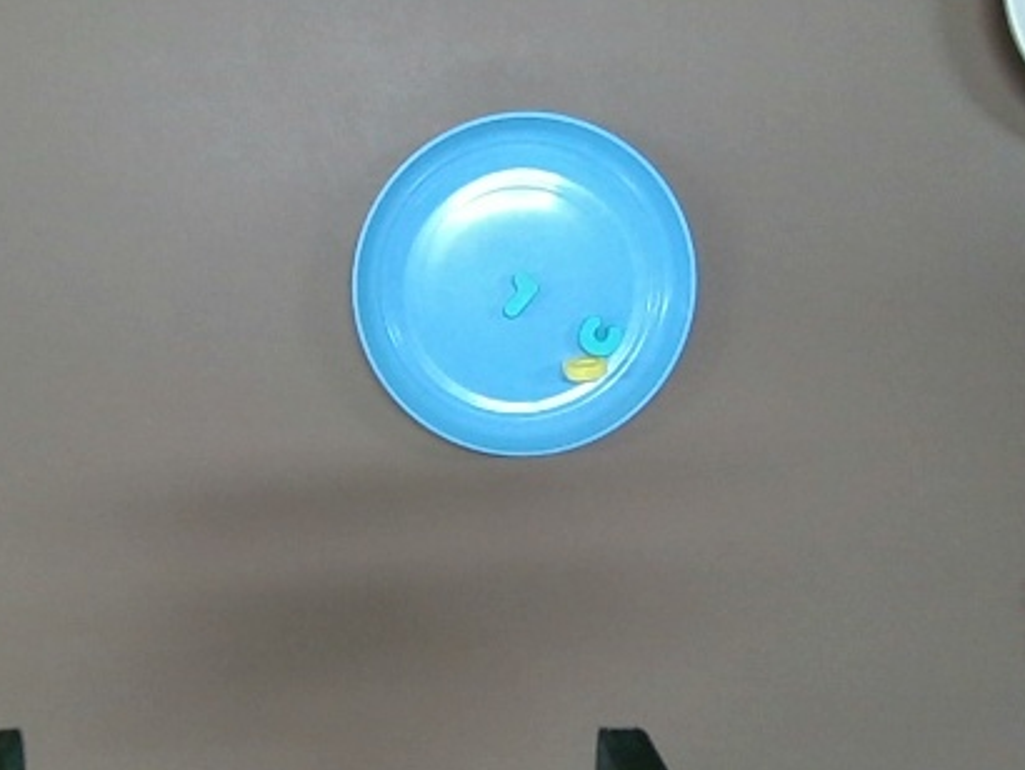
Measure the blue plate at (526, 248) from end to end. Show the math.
True size ≈ 19.7 cm
Edges: (353, 283), (696, 283)
Size in pixels = 696 - 353 = 343 px
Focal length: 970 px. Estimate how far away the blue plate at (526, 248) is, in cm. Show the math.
Depth = focal length × true size / size in pixels = 970 × 19.7 / 343 = 55.7 cm
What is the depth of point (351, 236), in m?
0.58
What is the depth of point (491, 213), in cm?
57.0
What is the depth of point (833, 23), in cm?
55.7
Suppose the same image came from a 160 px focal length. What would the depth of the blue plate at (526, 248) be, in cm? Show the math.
Depth = focal length × true size / size in pixels = 160 × 19.7 / 343 = 9.2 cm
